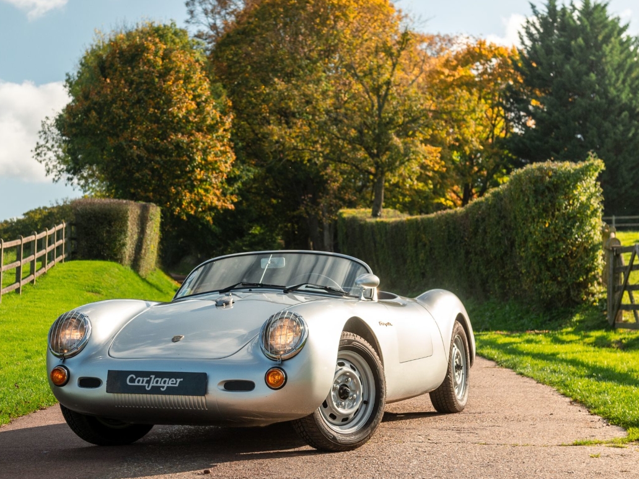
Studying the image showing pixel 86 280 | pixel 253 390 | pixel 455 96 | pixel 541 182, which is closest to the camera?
pixel 253 390

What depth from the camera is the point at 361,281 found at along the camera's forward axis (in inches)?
265

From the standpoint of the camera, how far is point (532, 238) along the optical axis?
18276mm

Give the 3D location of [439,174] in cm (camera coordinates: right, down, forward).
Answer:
(632, -347, 4738)

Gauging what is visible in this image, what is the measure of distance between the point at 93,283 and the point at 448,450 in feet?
68.5

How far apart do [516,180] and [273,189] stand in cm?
2898

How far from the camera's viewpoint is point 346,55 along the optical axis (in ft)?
128

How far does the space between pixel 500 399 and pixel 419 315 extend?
2.00 metres

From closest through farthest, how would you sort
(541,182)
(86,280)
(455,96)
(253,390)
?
(253,390) < (541,182) < (86,280) < (455,96)

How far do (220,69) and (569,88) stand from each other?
18.7 metres

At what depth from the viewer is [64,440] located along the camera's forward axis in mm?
6465

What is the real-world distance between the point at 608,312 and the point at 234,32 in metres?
30.3

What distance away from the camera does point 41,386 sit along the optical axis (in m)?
9.51

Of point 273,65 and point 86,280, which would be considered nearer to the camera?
point 86,280

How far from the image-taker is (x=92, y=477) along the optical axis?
501 centimetres

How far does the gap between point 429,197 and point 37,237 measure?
27272 millimetres

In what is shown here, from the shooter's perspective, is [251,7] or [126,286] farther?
[251,7]

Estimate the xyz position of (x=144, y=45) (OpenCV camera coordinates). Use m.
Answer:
(-7.22, -8.01, 36.01)

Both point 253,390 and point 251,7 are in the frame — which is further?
point 251,7

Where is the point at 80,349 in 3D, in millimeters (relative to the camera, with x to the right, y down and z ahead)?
(-1593, 736, 5810)

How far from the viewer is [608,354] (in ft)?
40.2

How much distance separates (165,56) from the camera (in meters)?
36.4

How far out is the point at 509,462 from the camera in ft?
18.2
